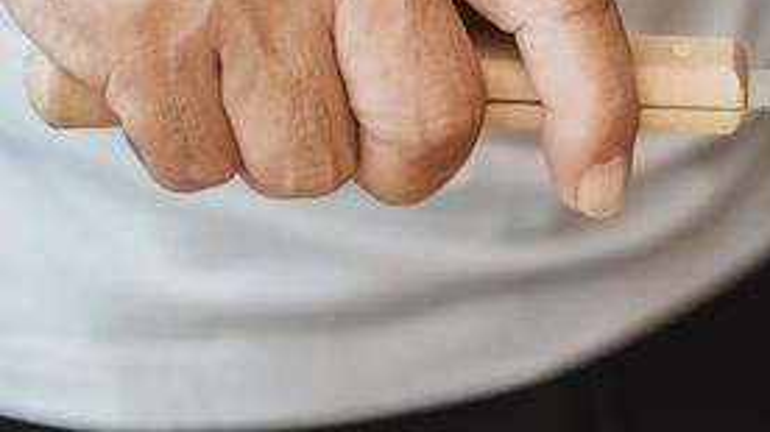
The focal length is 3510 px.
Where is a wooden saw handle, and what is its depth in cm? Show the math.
Position in the image: (514, 101)
Edge pixels: (29, 96), (749, 79)
Size in pixels = √((749 - 29)² + (96 - 79)²) = 720 px
Real size ≈ 15.4 cm
Distance = focal length · real size / size in pixels = 3510 · 15.4 / 720 = 75.1 cm
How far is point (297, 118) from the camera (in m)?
0.722
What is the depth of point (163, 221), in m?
0.863
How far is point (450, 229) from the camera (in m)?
0.897
